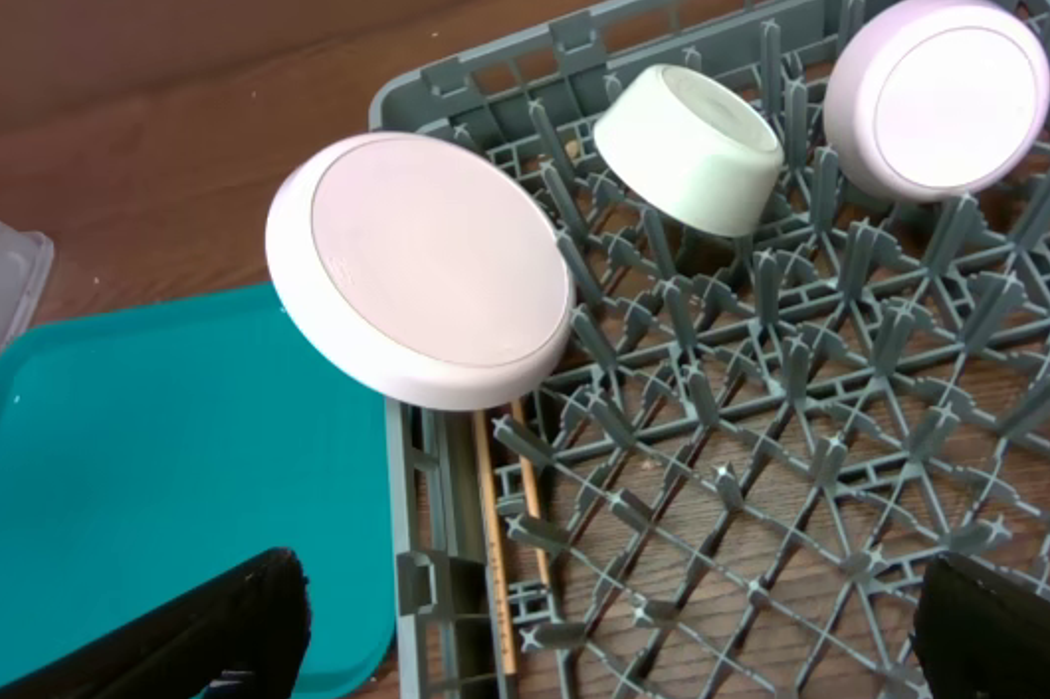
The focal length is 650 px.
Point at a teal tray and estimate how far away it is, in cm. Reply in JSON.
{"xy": [187, 442], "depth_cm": 50.0}
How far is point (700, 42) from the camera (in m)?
0.459
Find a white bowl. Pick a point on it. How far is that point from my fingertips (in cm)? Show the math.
Where the fingertips would meet: at (608, 585), depth ≈ 9.5 cm
White bowl: at (415, 262), depth ≈ 35.1 cm
Forward = object depth - fingertip depth = 35.1 - 9.5 = 25.6 cm
Right of the fingertips ≈ -10.6 cm
Down from the fingertips ≈ -8.3 cm
Total distance = √(forward² + right² + down²) = √(25.6² + (-10.6)² + (-8.3)²) = 28.9 cm
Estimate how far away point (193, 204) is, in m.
0.609
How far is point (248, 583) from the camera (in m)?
0.081
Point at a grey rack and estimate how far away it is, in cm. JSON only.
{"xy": [767, 399], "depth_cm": 39.1}
